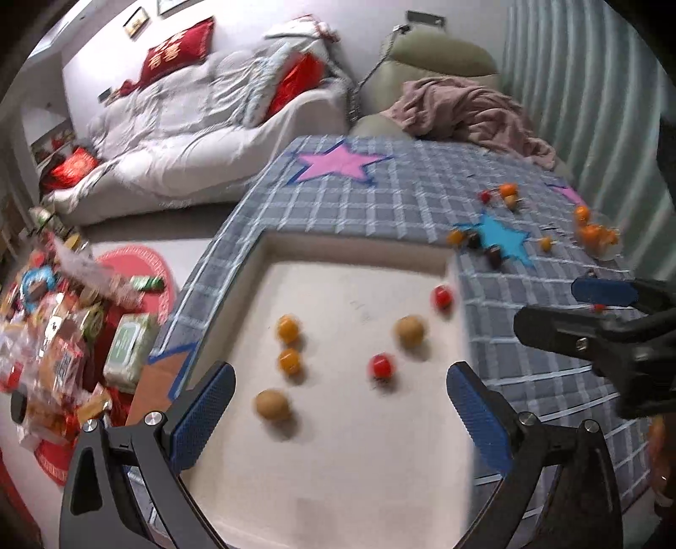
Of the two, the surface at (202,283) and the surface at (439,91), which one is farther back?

The more distant is the surface at (439,91).

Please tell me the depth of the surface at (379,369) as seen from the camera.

Its depth is about 18.7 cm.

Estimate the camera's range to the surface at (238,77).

Around 111.0 cm.

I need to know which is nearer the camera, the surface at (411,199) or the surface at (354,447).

Pretty sure it's the surface at (354,447).

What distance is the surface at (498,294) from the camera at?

Somewhere near 25.1 cm.

